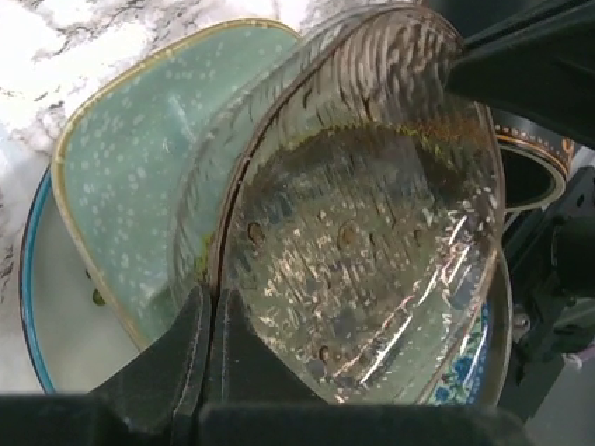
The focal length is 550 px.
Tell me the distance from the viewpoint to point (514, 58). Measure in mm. 187 mm.
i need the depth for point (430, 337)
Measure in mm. 208 mm.
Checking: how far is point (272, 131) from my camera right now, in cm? 16 cm.
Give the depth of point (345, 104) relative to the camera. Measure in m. 0.18 m.
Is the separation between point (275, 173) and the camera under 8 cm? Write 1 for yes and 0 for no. 0
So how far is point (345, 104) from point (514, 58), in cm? 6 cm.
